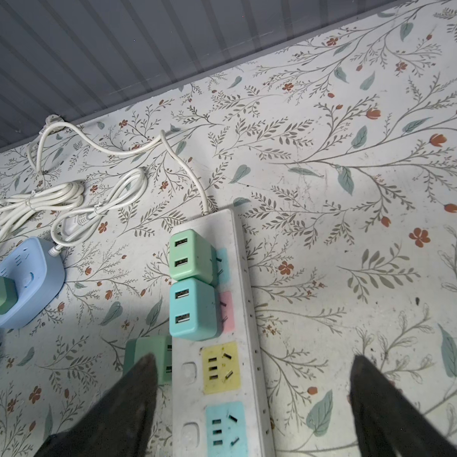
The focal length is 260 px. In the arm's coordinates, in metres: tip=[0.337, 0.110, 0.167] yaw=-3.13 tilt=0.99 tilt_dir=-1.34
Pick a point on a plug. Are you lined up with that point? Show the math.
Plug: at (194, 310)
Spot straight below the gripper: (305, 368)
Error right in the image ≈ -0.072 m
Error up in the image ≈ 0.038 m
Image right, in the arm's axes = (cos(yaw), sin(yaw)) = (cos(-3.13), sin(-3.13)) = (-1.000, -0.012)
Image up, in the arm's axes = (-sin(yaw), cos(yaw)) = (0.012, -1.000)
Move = error right · image right + error up · image up = -0.072 · (-1.000, -0.012) + 0.038 · (0.012, -1.000) = (0.072, -0.037) m
Target = tip + move = (0.337, 0.110) + (0.072, -0.037) = (0.409, 0.073) m
Distance to move = √(0.072² + (-0.037)²) = 0.081 m
Lined up (within 0.02 m)? 0.081 ≥ 0.02, so no
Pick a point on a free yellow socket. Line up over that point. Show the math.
Free yellow socket: at (222, 378)
Spot straight below the gripper: (305, 368)
Error right in the image ≈ -0.067 m
Error up in the image ≈ -0.006 m
Image right, in the arm's axes = (cos(yaw), sin(yaw)) = (cos(-3.13), sin(-3.13)) = (-1.000, -0.012)
Image up, in the arm's axes = (-sin(yaw), cos(yaw)) = (0.012, -1.000)
Move = error right · image right + error up · image up = -0.067 · (-1.000, -0.012) + (-0.006) · (0.012, -1.000) = (0.067, 0.007) m
Target = tip + move = (0.337, 0.110) + (0.067, 0.007) = (0.404, 0.117) m
Distance to move = √(0.067² + 0.007²) = 0.067 m
Lined up already (within 0.02 m)? 0.067 ≥ 0.02, so no
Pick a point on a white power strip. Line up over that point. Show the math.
White power strip: at (219, 226)
Spot straight below the gripper: (305, 368)
Error right in the image ≈ -0.075 m
Error up in the image ≈ 0.127 m
Image right, in the arm's axes = (cos(yaw), sin(yaw)) = (cos(-3.13), sin(-3.13)) = (-1.000, -0.012)
Image up, in the arm's axes = (-sin(yaw), cos(yaw)) = (0.012, -1.000)
Move = error right · image right + error up · image up = -0.075 · (-1.000, -0.012) + 0.127 · (0.012, -1.000) = (0.077, -0.126) m
Target = tip + move = (0.337, 0.110) + (0.077, -0.126) = (0.414, -0.016) m
Distance to move = √(0.077² + (-0.126)²) = 0.148 m
Lined up already (within 0.02 m)? 0.148 ≥ 0.02, so no
